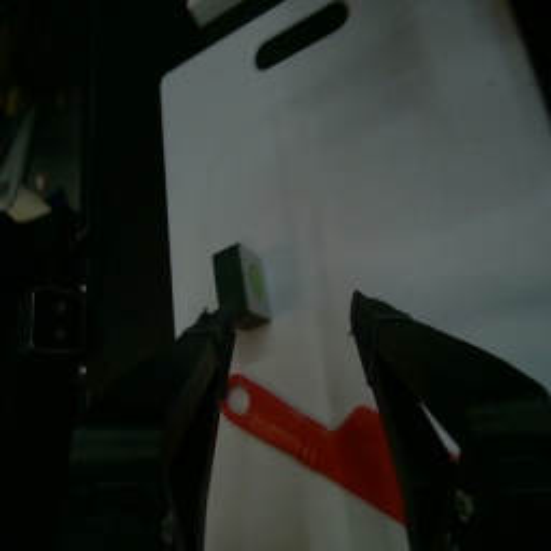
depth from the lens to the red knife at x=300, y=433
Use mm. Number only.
207

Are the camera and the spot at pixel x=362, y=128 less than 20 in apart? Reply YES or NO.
YES

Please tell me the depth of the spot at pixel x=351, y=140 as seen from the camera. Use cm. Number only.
22.6

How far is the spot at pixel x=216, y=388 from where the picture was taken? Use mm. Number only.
120

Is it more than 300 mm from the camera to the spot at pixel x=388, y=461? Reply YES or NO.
NO

